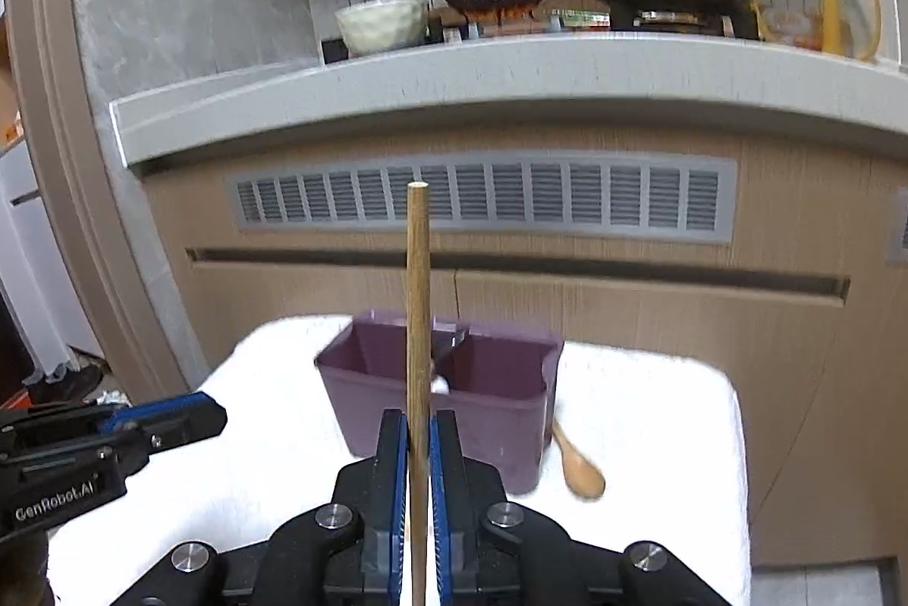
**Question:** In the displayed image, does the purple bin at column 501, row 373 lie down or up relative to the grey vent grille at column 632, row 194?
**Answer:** Down.

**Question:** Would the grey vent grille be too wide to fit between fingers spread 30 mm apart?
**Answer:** Yes.

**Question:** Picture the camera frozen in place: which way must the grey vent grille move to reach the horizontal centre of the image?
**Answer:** Left.

